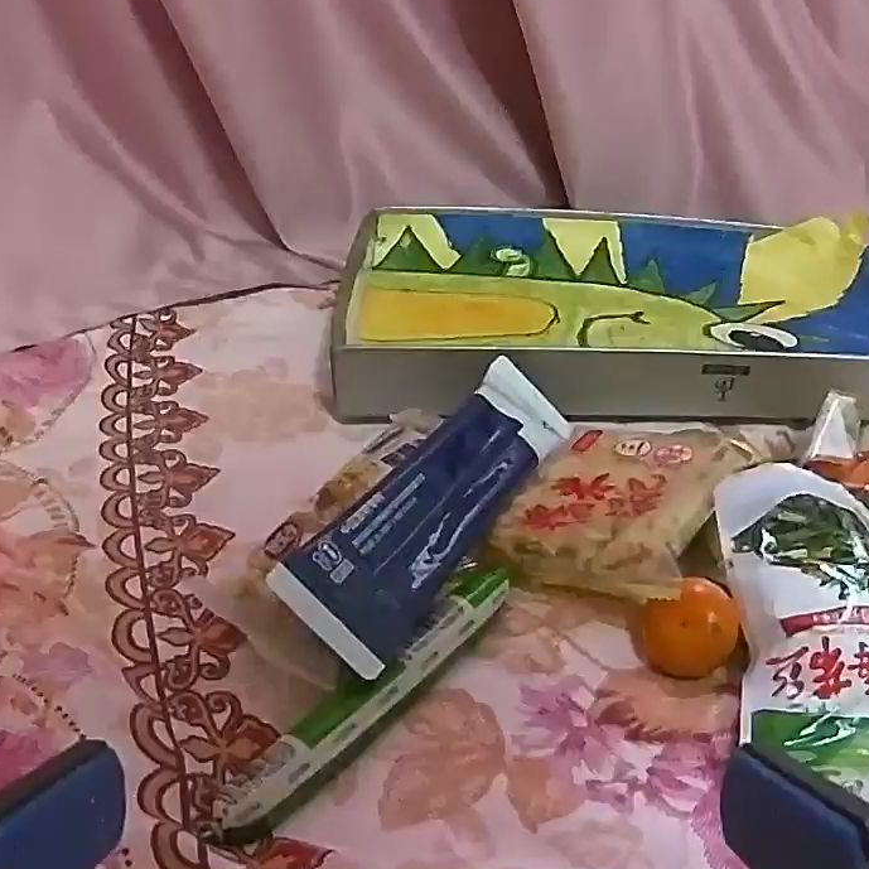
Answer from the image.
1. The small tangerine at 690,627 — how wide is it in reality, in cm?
3.8 centimetres
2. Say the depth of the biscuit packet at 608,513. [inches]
13.2 inches
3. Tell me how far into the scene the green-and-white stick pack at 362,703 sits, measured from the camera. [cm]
28.1 centimetres
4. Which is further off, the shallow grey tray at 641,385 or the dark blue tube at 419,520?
The shallow grey tray
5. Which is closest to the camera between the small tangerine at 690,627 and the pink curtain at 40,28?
The small tangerine
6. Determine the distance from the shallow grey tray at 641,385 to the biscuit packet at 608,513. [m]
0.112 metres
